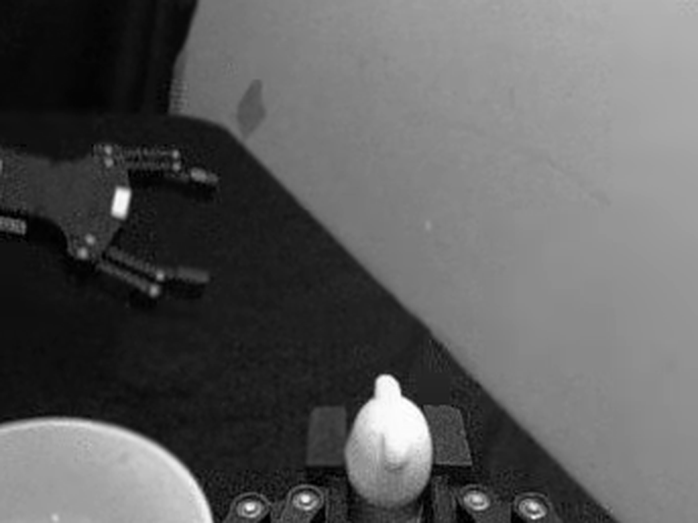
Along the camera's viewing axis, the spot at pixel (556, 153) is 544mm out.
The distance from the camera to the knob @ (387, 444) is 144mm.
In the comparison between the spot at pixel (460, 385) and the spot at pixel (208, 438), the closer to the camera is the spot at pixel (208, 438).
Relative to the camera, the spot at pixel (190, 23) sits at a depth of 1032mm.
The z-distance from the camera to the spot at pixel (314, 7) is 783mm.
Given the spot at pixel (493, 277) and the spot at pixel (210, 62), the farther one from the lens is the spot at pixel (210, 62).
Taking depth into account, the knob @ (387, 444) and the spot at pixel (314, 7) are 701mm apart.
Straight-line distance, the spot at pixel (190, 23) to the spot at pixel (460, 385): 658mm.
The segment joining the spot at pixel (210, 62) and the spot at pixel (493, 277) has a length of 549mm.
